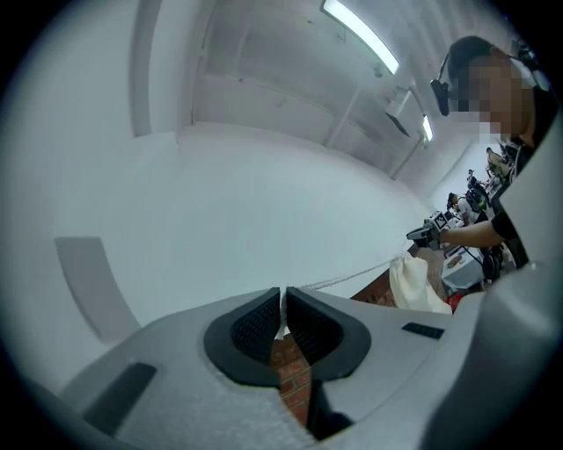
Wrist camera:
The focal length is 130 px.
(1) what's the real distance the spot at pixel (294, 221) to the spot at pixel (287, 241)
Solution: approx. 11.1 cm
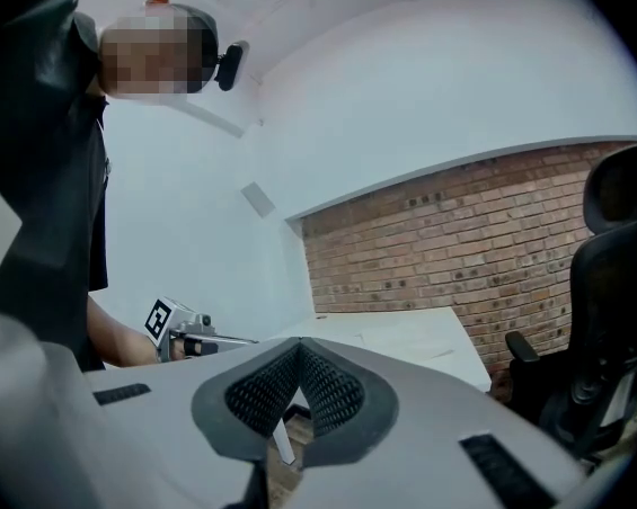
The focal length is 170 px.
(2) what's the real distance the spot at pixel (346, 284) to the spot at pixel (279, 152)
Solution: approx. 107.6 cm
